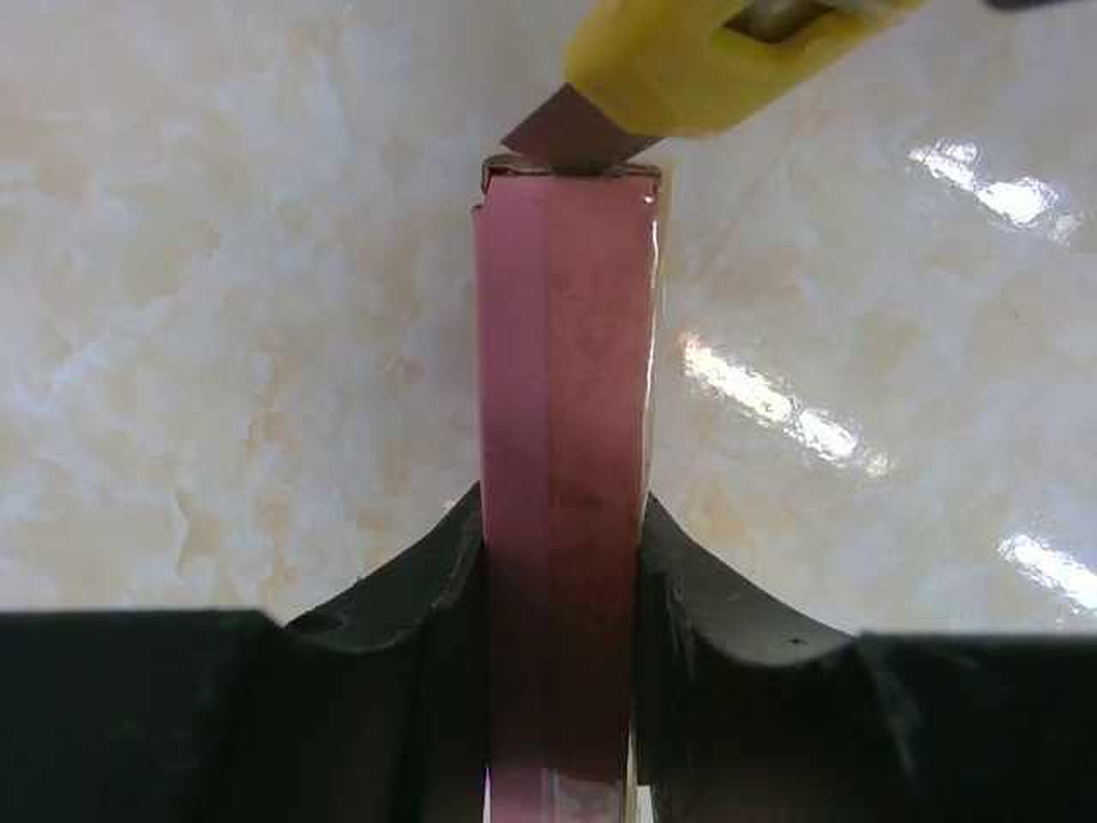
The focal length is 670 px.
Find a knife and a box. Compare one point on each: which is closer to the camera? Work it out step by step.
Knife: at (686, 59), depth: about 6.1 cm
Box: at (566, 343), depth: about 9.5 cm
Compare the depths: 6.1 < 9.5
Closer: knife
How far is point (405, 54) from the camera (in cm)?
16.1
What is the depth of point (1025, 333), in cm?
16.7
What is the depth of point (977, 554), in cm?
18.4
